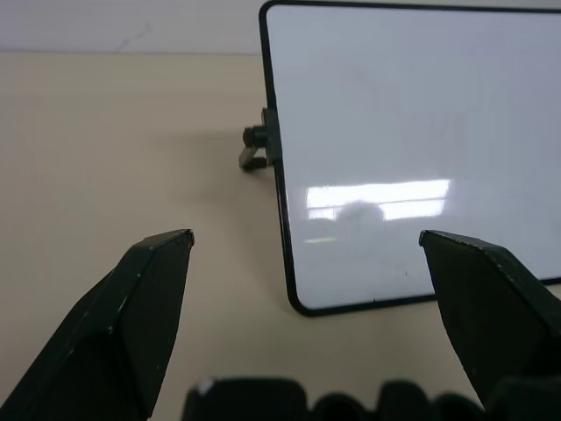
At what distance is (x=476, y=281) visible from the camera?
76 mm

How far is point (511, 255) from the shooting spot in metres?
0.07

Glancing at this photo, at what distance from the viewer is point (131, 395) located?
65 mm

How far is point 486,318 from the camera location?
72 mm

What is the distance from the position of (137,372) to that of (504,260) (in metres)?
0.08

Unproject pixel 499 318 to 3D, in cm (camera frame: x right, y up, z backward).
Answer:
(4.4, -2.2, -6.9)

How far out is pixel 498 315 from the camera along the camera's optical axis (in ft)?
0.23

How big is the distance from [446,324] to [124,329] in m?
0.08

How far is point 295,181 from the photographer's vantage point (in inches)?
8.08

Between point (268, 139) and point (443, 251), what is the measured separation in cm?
13.5

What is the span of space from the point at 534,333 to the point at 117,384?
3.00 inches

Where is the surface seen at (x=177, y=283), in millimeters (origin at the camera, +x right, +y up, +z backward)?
(-27, -19, -89)

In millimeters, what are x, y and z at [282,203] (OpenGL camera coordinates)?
(1, 5, -200)

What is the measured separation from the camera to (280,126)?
21.3 cm

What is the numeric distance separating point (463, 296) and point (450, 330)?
0.039 ft

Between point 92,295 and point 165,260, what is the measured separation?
0.061ft

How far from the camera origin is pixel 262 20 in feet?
0.74

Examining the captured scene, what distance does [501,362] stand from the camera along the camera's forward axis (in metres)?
0.07
